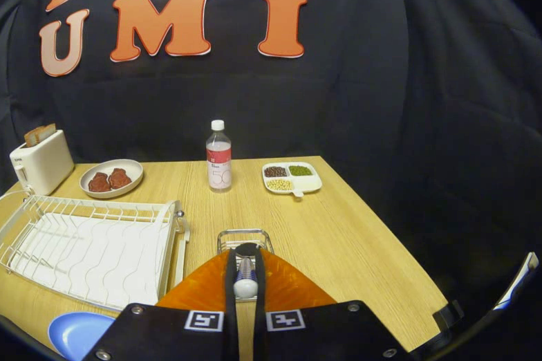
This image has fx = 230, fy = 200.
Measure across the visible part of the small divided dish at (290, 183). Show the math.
Physical size: about 15.2 cm
Edges: (263, 179), (320, 179)
Apparent size = 320 - 263 = 57 px
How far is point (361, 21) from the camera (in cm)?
56.3
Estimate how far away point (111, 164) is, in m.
0.608
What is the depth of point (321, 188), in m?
0.553
